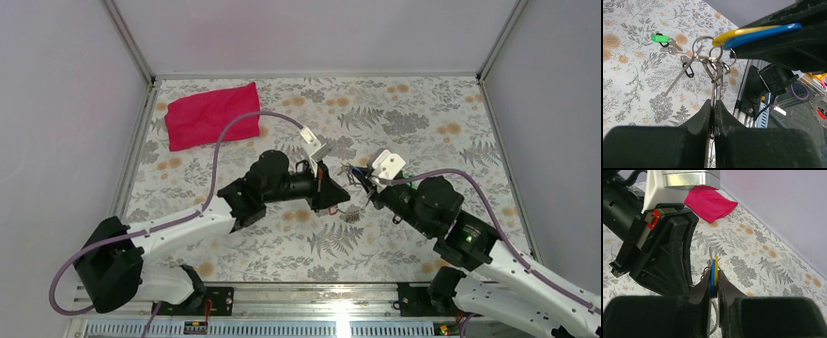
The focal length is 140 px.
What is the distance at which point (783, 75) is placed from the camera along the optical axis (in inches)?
13.82

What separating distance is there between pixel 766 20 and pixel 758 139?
7.0 centimetres

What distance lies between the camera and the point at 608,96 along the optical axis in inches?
10.92

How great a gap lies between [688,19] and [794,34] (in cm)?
46.8

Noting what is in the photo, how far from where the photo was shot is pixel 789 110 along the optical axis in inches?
21.21

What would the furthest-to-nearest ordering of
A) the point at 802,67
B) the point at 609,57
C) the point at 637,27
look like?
the point at 637,27, the point at 609,57, the point at 802,67

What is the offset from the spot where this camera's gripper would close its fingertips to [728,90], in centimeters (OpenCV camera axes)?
(4.5, -0.4, 28.3)

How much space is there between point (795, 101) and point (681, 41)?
0.521 metres

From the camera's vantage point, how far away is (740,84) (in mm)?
468

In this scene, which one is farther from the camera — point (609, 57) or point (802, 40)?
point (609, 57)

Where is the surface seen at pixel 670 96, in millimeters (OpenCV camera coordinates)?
(-112, 26, 339)

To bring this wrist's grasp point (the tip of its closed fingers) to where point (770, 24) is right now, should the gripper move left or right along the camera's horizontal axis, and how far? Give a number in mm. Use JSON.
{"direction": "right", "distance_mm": 35}

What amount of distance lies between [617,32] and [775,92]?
0.444 metres

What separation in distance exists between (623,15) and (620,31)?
0.185 ft

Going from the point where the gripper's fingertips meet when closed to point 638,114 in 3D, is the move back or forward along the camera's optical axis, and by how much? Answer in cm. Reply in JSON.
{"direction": "forward", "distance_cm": 14.1}

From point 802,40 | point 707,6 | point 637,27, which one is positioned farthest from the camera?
point 707,6

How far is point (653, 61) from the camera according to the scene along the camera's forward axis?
352 mm

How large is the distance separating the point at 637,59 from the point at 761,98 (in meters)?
0.404

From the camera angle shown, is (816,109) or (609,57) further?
(816,109)

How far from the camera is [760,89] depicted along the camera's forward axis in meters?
0.425

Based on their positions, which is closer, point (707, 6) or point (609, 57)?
point (609, 57)

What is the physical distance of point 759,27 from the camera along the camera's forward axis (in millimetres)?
76

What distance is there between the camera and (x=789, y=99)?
1.861 ft

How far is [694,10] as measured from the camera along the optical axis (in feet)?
1.658

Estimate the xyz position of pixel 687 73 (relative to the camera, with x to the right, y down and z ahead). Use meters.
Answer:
(-0.079, -0.035, 0.384)

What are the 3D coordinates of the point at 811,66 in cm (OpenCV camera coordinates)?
(8.4, -1.7, 11.7)

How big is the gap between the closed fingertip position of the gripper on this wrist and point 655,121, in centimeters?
20.9
